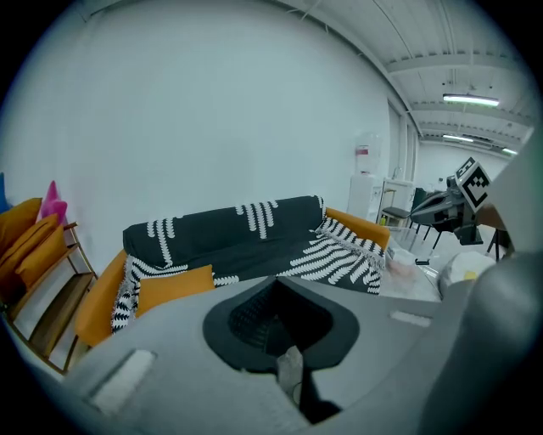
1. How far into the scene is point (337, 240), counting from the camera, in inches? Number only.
33.3
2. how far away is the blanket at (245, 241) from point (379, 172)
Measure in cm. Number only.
167.7
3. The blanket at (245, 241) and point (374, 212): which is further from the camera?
point (374, 212)
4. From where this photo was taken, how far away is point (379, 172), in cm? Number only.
125.1
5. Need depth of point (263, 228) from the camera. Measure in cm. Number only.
90.0
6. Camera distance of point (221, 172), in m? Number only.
0.764
